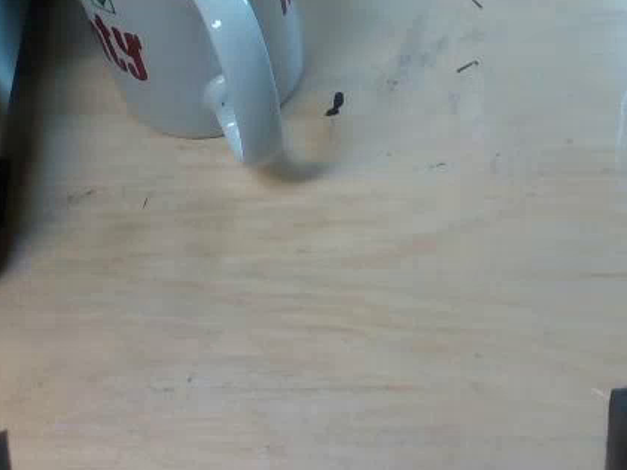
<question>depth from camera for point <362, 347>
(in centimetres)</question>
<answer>30.8</answer>
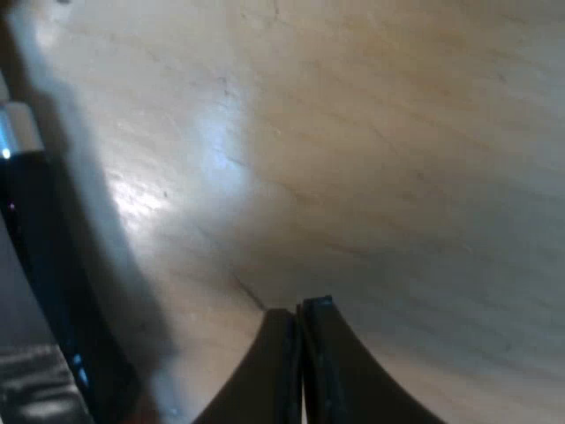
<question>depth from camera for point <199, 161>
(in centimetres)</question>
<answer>13.9</answer>
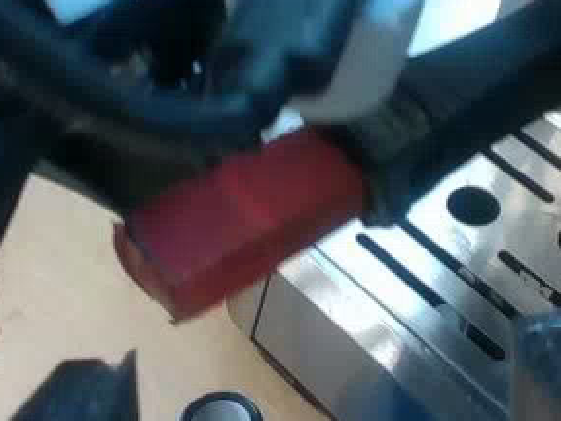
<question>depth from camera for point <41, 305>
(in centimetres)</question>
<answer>45.8</answer>
